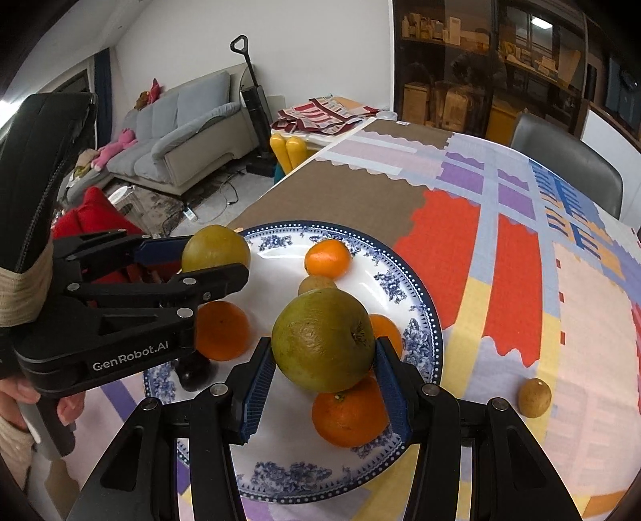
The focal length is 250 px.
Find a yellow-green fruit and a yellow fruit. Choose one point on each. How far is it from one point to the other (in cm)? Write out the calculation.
Yellow-green fruit: at (321, 335), depth ~ 9.5 cm
Yellow fruit: at (312, 279), depth ~ 16.9 cm
Difference across the image ~ 2.2 cm
Depth difference = 16.9 - 9.5 = 7.4 cm
Distance = sqrt(difference across the image**2 + depth difference**2) = sqrt(2.2**2 + 7.4**2) = 7.7 cm
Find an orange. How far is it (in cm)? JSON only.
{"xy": [348, 418], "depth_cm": 10.2}
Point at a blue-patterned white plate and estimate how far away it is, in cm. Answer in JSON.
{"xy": [285, 463], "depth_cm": 10.9}
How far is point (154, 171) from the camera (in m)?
1.34
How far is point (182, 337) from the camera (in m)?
0.08
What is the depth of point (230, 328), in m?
0.14
